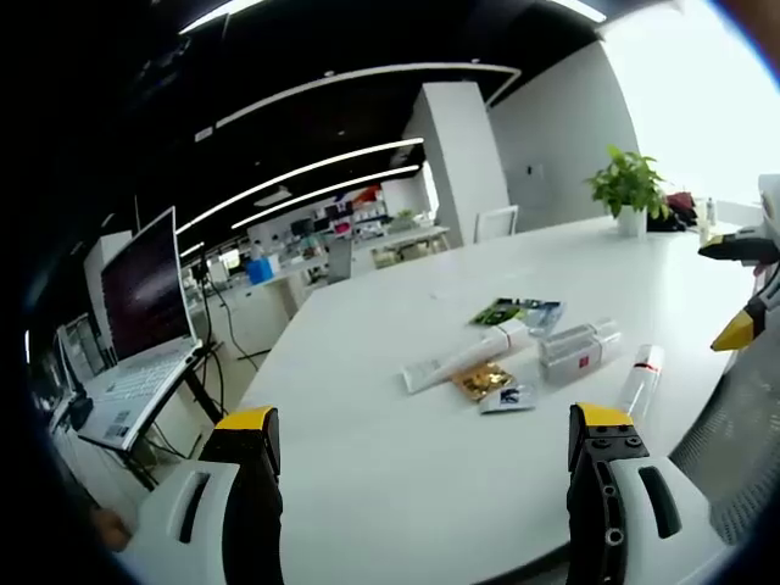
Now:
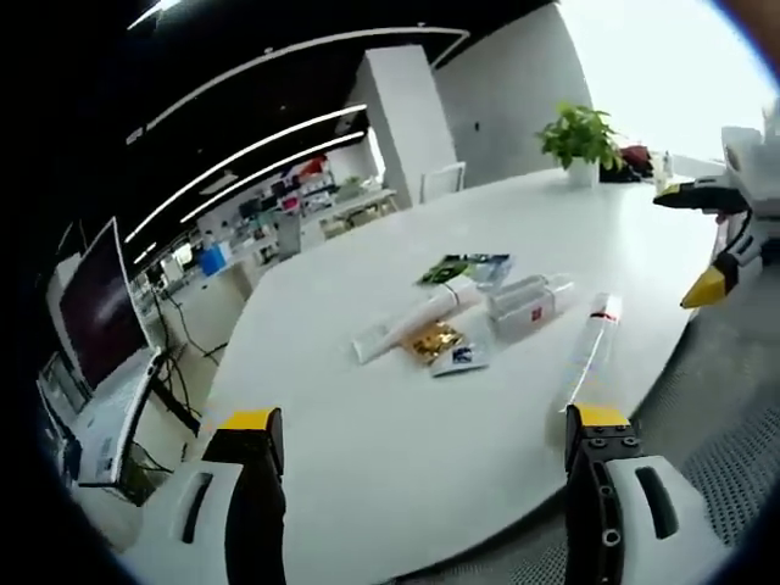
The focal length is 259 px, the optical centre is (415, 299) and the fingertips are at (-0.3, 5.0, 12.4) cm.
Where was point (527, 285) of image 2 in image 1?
[576, 334]
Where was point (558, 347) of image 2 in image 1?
[602, 394]
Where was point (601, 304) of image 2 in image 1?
[644, 355]
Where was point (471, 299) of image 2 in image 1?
[522, 343]
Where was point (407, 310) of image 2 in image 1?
[459, 348]
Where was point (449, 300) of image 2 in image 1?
[501, 342]
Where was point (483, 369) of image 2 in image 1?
[529, 411]
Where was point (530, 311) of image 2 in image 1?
[578, 358]
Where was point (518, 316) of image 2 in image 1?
[567, 362]
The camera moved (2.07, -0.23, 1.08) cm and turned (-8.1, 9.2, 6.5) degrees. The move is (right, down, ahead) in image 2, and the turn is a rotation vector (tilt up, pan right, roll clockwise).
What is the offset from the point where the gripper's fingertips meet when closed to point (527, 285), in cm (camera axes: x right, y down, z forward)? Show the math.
Same point in image 1: (576, 334)
Lens distortion: too large to triangulate
Depth by eye ≈ 31.1 cm
Right of the camera ≈ 14.4 cm
Down from the camera ≈ -1.7 cm
From the fingertips = (right, down, depth) - fingertips = (14.4, -1.7, 31.1) - (-0.3, 5.0, 12.4) = (14.7, -6.7, 18.7) cm
Between the fingers? no
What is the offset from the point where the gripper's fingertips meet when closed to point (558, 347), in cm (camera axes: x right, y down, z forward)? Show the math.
Same point in image 1: (602, 394)
Lens distortion: too large to triangulate
Depth by eye ≈ 24.5 cm
Right of the camera ≈ 15.5 cm
Down from the camera ≈ 5.3 cm
From the fingertips = (right, down, depth) - fingertips = (15.5, 5.3, 24.5) - (-0.3, 5.0, 12.4) = (15.8, 0.3, 12.1) cm
Between the fingers? no
